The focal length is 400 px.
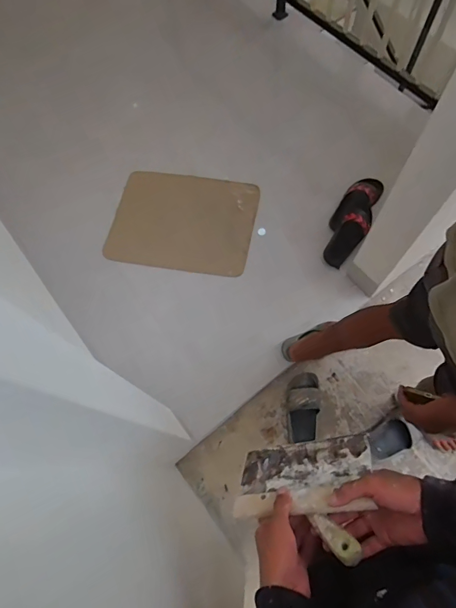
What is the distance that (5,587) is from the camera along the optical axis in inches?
16.23

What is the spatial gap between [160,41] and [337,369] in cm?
205.8

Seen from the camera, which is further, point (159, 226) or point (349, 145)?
point (349, 145)

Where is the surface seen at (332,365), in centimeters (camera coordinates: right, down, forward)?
(38.3, 22.3, 144.8)

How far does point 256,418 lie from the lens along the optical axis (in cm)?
140.5

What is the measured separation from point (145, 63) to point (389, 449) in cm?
228.3

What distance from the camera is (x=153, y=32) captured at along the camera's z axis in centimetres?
223.5

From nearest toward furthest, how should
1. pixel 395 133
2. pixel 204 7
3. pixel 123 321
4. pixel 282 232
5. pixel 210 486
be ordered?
pixel 210 486 → pixel 123 321 → pixel 395 133 → pixel 282 232 → pixel 204 7

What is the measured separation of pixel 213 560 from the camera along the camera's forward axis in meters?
0.98

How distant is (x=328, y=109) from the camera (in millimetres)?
2048

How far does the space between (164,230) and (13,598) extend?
4.315 feet

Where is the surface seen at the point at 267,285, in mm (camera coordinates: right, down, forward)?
(204, -93, 2023)

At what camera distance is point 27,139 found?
2096 mm

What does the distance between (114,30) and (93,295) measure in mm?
1589

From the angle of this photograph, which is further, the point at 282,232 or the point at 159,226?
the point at 282,232

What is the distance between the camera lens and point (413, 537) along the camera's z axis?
0.46 metres

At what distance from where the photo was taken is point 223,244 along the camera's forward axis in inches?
62.39

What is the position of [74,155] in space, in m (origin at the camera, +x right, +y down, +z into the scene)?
(-0.841, -0.813, 2.174)

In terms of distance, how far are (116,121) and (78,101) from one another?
212mm

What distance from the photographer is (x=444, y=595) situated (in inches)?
13.93

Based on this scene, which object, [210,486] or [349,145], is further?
[349,145]

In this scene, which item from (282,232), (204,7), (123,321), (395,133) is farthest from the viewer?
(204,7)

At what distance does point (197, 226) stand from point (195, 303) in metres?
0.31
